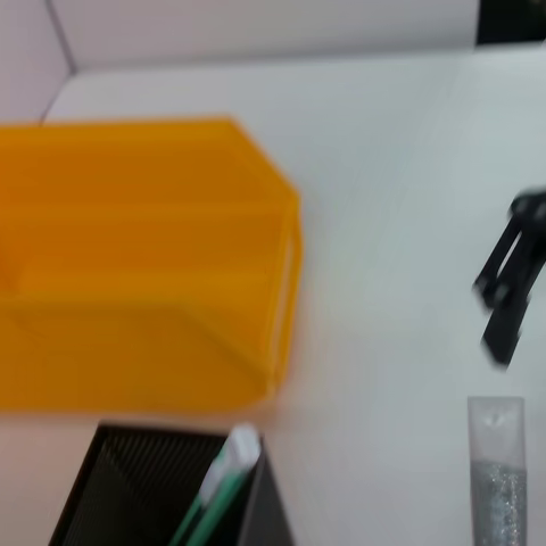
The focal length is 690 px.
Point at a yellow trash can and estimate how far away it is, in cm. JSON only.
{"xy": [139, 245], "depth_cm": 47.7}
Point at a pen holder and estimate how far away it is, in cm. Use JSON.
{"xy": [134, 491], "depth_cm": 32.4}
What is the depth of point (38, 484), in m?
0.399
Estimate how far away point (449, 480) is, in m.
0.378
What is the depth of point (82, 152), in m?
0.424
